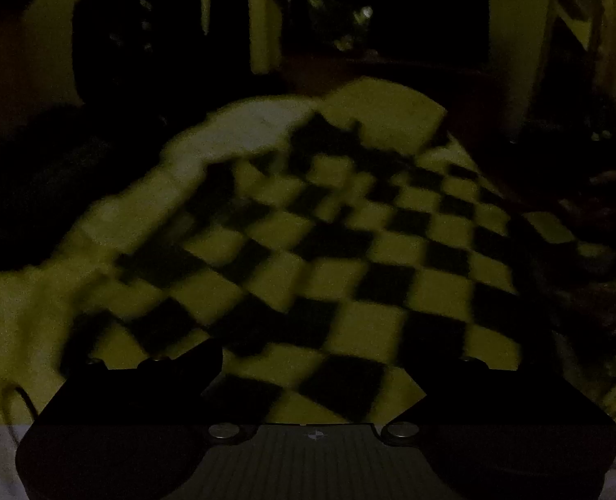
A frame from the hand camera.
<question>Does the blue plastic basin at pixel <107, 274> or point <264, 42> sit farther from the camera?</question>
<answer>This image doesn't seem to have a blue plastic basin in it.</answer>
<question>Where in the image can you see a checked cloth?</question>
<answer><321, 244></answer>
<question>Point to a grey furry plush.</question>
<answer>This photo doesn't show any grey furry plush.</answer>
